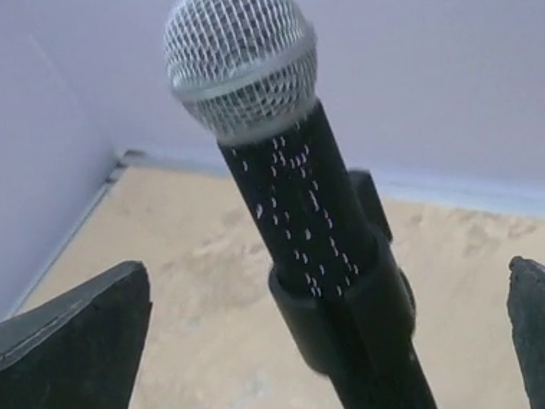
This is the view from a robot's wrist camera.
> Is the spot at pixel <427, 69> more in the foreground than the spot at pixel <35, 130>?
Yes
> Could you estimate how far the spot at pixel <43, 114> is from the camera? Tell me briefly.
Somewhere near 870 millimetres.
> Is it more than 400 millimetres from the camera to the spot at pixel <338, 270>?
No
